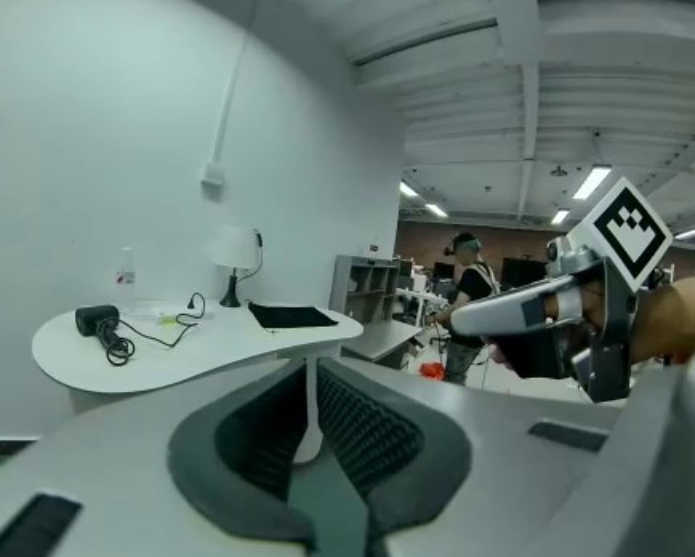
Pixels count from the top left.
| farther from lens, pixel [442, 60] or the hair dryer seen at [95, 320] | Pixel [442, 60] |
| the desk seen at [197, 351] distance from viewpoint | 58.8 cm |
| pixel [245, 202] distance from lens | 107.8 cm |
| pixel [157, 178] distance to camera | 71.9 cm |
